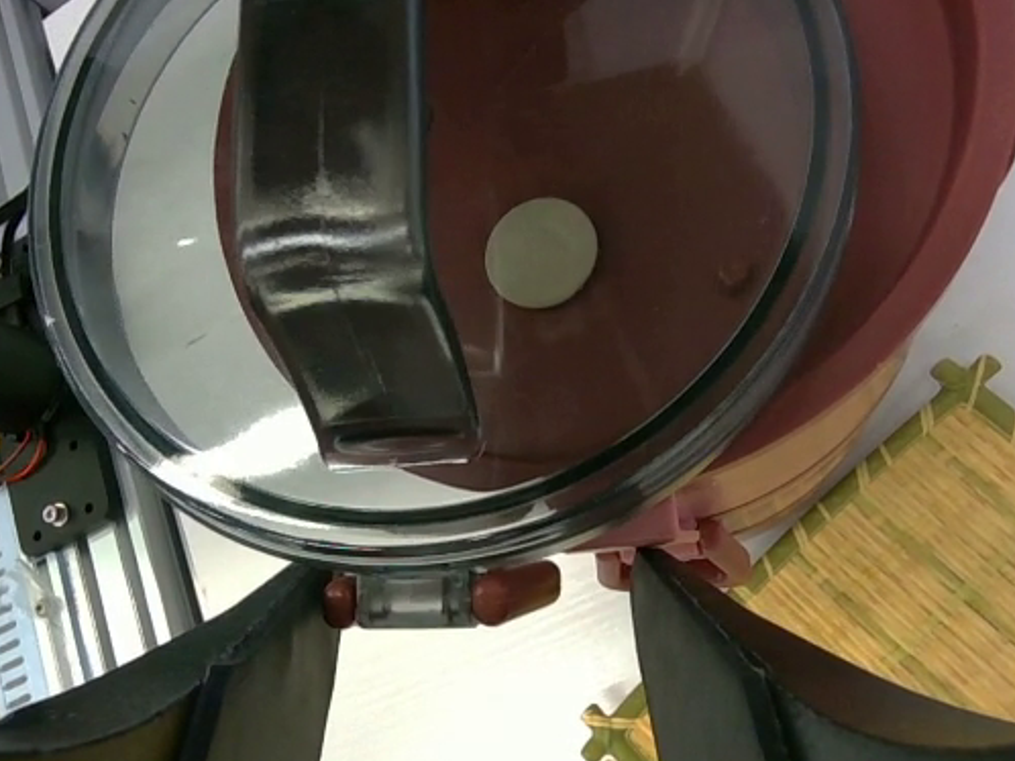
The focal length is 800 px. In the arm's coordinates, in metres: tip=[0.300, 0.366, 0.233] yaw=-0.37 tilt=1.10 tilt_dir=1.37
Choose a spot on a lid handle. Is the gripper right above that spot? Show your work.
Lid handle: pixel (349, 307)
Where the gripper would land: (485, 561)
Offset right in the picture ≈ 0.007 m (measured parallel to the ground, though from here the point appears left of the landing spot)
Offset up in the picture ≈ 0.023 m
Picture right, in the arm's axes = (cos(yaw), sin(yaw)) = (cos(-0.37), sin(-0.37)) = (0.932, -0.362)
Picture up, in the arm's axes = (-sin(yaw), cos(yaw)) = (0.362, 0.932)
Move = offset right × picture right + offset up × picture up = 0.007 × (0.932, -0.362) + 0.023 × (0.362, 0.932) = (0.015, 0.019) m
New position = tip + move = (0.300, 0.366) + (0.015, 0.019) = (0.315, 0.385) m
Distance to move = √(0.015² + 0.019²) = 0.024 m
Lined up (within 0.02 m)? 0.024 ≥ 0.02, so no
